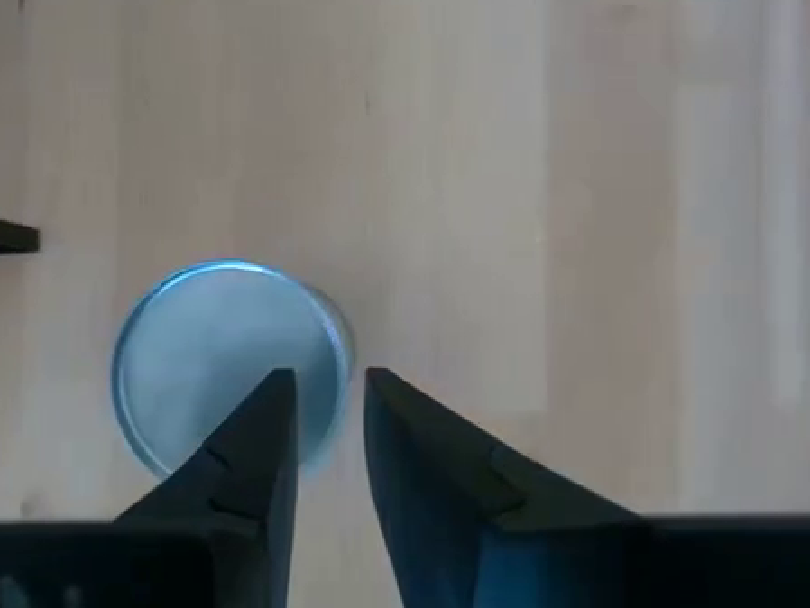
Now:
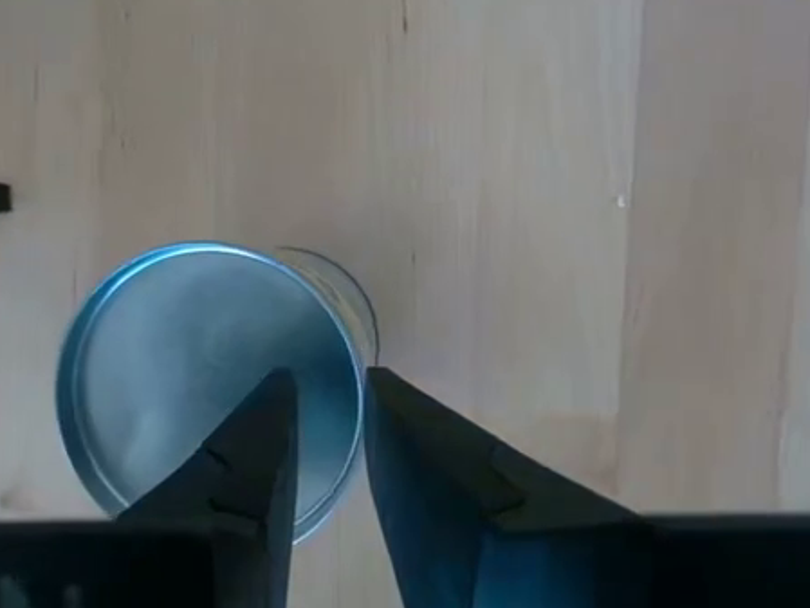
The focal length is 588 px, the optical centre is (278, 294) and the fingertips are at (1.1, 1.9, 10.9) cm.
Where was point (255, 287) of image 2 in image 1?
[266, 299]
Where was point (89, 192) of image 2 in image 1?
[108, 235]
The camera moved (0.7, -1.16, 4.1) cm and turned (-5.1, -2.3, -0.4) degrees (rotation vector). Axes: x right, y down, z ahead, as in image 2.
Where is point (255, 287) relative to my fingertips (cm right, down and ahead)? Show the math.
Same point in image 1: (266, 299)
Lens distortion: small
With the camera's turn undone = (266, 299) rotated by (5.1, 2.3, 0.4) degrees = (290, 247)
Disparity in y = 247 - 287 = -40 px
Pixels from centre = 247 - 294 = -47 px
Depth = (focal length * move down - pixels from centre * move ahead) / disparity = (588 * (-1.16) - (-47) * 4.1) / (-40) = (-682.08 - (-192.7)) / (-40) = -489.38 / (-40) = 12.2 cm
Right of the camera = (x - centre x) * depth / focal length = (255 - 278) * 12.2 / 588 = -0.5 cm
Down from the camera = (y - centre y) * depth / focal length = (287 - 294) * 12.2 / 588 = -0.1 cm
Offset = (right, down, depth) - fingertips = (-0.5, -0.1, 12.2) - (1.1, 1.9, 10.9) = (-1.6, -2.0, 1.3) cm
Would closing now pinch that exact spot? no
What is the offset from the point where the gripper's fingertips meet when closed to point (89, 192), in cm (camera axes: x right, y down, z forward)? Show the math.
Same point in image 1: (108, 235)
Lens distortion: small
With the camera's turn undone = (108, 235) rotated by (5.1, 2.3, 0.4) degrees = (132, 181)
Disparity in x = 132 - 89 = 43 px
Pixels from centre = 132 - 278 = -146 px
Depth = (focal length * move right - pixels from centre * move ahead) / disparity = (588 * 0.7 - (-146) * 4.1) / 43 = (411.6 - (-598.6)) / 43 = 1010.2 / 43 = 23.5 cm
Right of the camera = (x - centre x) * depth / focal length = (89 - 278) * 23.5 / 588 = -7.6 cm
Down from the camera = (y - centre y) * depth / focal length = (192 - 294) * 23.5 / 588 = -4.1 cm
Offset = (right, down, depth) - fingertips = (-7.6, -4.1, 23.5) - (1.1, 1.9, 10.9) = (-8.7, -6.0, 12.6) cm
Would closing now pinch that exact spot? no
